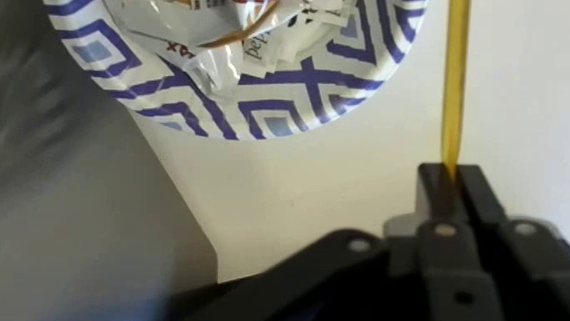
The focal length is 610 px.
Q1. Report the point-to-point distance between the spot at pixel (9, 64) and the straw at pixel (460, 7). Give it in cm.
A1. 17.6 cm

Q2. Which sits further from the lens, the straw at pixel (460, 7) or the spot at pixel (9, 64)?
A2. the spot at pixel (9, 64)

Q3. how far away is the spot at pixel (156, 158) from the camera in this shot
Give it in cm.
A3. 34.0 cm

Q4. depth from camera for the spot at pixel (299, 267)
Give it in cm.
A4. 11.3 cm

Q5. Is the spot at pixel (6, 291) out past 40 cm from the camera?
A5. nope

